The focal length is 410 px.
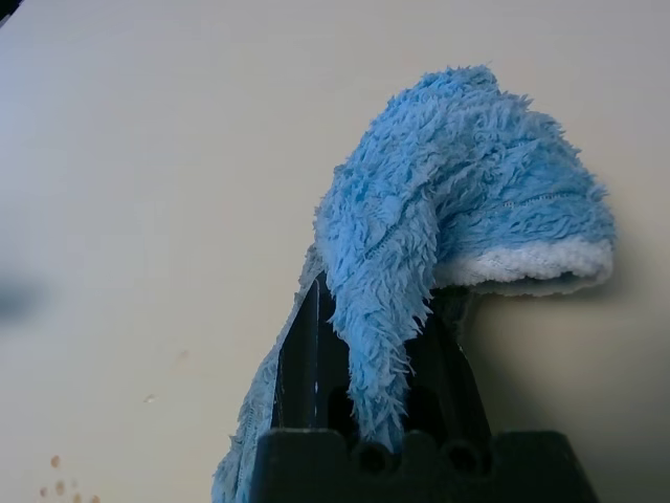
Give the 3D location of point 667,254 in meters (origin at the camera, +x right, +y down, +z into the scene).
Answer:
(0.086, 0.001, 0.104)

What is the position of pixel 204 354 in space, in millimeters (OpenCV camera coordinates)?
(-46, 38, 152)

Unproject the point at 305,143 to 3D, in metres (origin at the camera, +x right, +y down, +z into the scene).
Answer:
(-0.011, -0.050, 0.190)

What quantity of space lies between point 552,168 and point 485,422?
0.214ft

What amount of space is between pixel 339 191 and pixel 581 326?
2.81 inches

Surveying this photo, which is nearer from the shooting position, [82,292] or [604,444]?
[604,444]

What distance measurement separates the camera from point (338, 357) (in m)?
0.083

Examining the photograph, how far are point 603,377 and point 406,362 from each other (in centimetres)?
5.4

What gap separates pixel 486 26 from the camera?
178 mm

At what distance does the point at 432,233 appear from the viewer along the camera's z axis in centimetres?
9.4

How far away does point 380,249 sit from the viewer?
9.0 cm

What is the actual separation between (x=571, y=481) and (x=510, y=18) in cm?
18.2

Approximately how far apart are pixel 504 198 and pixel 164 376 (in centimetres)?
13.3

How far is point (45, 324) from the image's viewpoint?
20.6 centimetres

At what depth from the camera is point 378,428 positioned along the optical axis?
74 mm

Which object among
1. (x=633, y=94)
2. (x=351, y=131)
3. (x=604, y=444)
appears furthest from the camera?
(x=351, y=131)

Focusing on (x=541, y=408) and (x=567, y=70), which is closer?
(x=541, y=408)

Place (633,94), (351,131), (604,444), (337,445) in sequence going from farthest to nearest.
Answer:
(351,131)
(633,94)
(604,444)
(337,445)

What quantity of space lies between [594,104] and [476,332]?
87 mm

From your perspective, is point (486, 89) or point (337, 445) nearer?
point (337, 445)

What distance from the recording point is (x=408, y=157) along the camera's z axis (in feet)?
0.330

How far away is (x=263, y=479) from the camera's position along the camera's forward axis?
5.7 cm

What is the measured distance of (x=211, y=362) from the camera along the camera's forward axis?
0.149 m
